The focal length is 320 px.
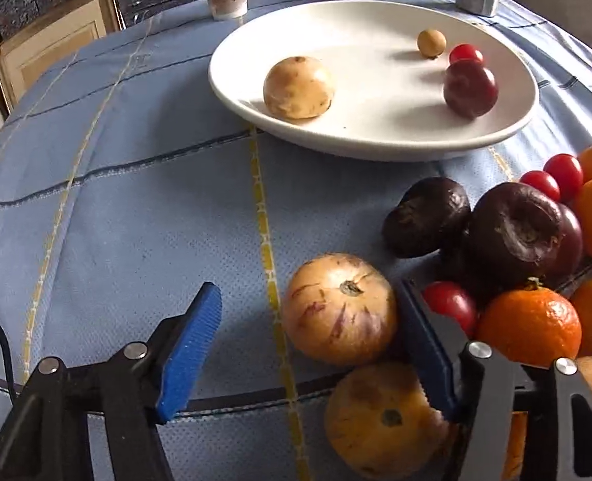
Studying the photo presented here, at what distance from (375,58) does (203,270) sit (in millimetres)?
228

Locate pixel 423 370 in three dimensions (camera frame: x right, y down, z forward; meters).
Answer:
(0.038, 0.040, 0.085)

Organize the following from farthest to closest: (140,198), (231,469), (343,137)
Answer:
(140,198), (343,137), (231,469)

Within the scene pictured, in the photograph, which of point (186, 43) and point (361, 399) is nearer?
point (361, 399)

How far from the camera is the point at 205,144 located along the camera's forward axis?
0.209 m

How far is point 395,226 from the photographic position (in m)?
0.134

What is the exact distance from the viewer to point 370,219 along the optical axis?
162 mm

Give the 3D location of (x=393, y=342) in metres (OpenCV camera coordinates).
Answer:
(0.034, 0.037, 0.107)

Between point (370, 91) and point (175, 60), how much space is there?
0.232 metres

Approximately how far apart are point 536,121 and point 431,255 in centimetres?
17.3

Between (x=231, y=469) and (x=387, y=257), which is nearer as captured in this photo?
(x=231, y=469)

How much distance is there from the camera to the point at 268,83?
0.582ft

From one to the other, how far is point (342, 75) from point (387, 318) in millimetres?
201

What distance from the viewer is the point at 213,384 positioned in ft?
0.412

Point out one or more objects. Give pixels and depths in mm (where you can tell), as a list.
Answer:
- tan round fruit (298, 87): 171 mm
- small brown fruit (432, 42): 222 mm
- cherry tomato (465, 54)
- dark red plum (471, 89): 161 mm
- white oval plate (492, 131)

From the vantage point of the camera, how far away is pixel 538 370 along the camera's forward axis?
0.065 meters

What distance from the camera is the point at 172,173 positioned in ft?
0.647

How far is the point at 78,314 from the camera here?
14.8cm
